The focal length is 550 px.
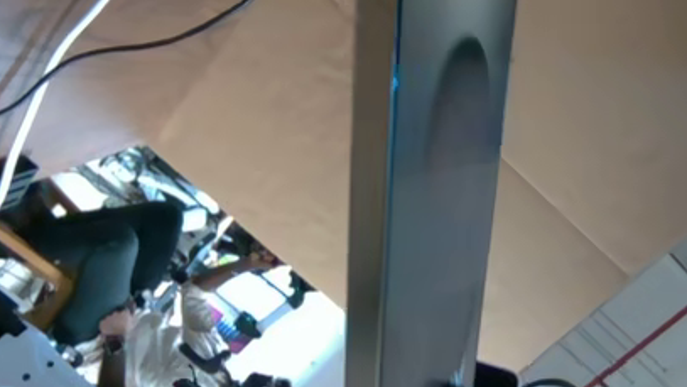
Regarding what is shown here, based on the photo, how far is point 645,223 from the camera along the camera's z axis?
853 millimetres

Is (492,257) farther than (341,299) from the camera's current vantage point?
No

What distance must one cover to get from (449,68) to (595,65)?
2.620 feet

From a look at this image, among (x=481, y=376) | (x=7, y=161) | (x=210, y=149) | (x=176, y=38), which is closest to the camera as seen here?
(x=481, y=376)

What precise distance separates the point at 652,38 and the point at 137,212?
1912 millimetres

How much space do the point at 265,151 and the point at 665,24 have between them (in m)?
0.659

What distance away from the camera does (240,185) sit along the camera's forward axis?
100.2cm

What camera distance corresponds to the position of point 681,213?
2.741ft

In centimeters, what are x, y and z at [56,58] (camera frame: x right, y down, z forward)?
(-27.5, -12.9, 56.8)

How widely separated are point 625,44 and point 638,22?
0.034 meters

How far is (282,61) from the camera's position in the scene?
92.5 centimetres

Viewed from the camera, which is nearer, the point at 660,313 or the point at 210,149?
the point at 210,149

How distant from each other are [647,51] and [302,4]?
0.531 meters

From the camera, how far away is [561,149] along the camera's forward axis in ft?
2.809

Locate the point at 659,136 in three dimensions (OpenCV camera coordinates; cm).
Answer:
(49.1, -9.0, 81.4)

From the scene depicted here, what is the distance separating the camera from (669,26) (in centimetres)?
77.2

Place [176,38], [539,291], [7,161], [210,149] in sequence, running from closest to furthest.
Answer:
[7,161]
[176,38]
[539,291]
[210,149]

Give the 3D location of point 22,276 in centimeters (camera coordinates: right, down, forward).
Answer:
(-102.9, 27.1, 185.0)

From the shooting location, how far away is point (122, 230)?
2.068 metres

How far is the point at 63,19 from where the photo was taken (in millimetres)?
545

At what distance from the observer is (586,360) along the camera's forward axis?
2520 mm

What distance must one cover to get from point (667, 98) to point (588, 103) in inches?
4.58

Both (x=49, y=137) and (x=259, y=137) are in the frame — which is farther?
(x=259, y=137)
